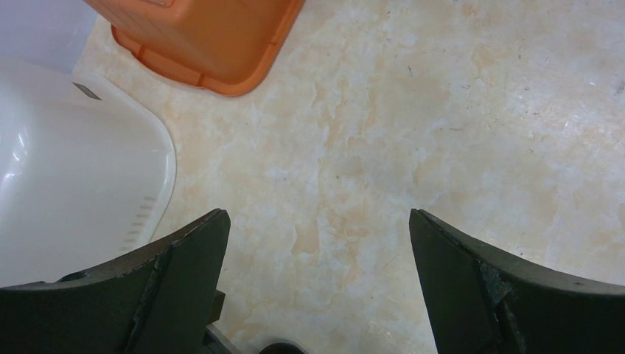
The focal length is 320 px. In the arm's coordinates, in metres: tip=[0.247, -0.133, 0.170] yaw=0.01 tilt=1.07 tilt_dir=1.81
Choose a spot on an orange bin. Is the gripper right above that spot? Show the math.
Orange bin: at (207, 42)
Spot straight below the gripper: (384, 223)
Offset right in the image ~ -0.143 m
Offset up in the image ~ 0.167 m
Image right, in the arm's axes = (cos(yaw), sin(yaw)) = (cos(0.01), sin(0.01)) = (1.000, 0.010)
Image up, in the arm's axes = (-sin(yaw), cos(yaw)) = (-0.010, 1.000)
Move = offset right * image right + offset up * image up = -0.143 * (1.000, 0.010) + 0.167 * (-0.010, 1.000) = (-0.145, 0.166) m
Target = tip + move = (0.247, -0.133) + (-0.145, 0.166) = (0.102, 0.033) m
Length of the move = sqrt((-0.145)**2 + 0.166**2) = 0.220 m
Lined up (within 0.02 m)? 0.220 >= 0.02, so no
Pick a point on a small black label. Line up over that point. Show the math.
Small black label: at (83, 88)
Spot straight below the gripper: (384, 223)
Offset right in the image ~ -0.353 m
Offset up in the image ~ 0.167 m
Image right, in the arm's axes = (cos(yaw), sin(yaw)) = (cos(0.01), sin(0.01)) = (1.000, 0.010)
Image up, in the arm's axes = (-sin(yaw), cos(yaw)) = (-0.010, 1.000)
Move = offset right * image right + offset up * image up = -0.353 * (1.000, 0.010) + 0.167 * (-0.010, 1.000) = (-0.355, 0.163) m
Target = tip + move = (0.247, -0.133) + (-0.355, 0.163) = (-0.108, 0.030) m
Length of the move = sqrt((-0.355)**2 + 0.163**2) = 0.391 m
Lined up to begin with (within 0.02 m)? 0.391 >= 0.02, so no
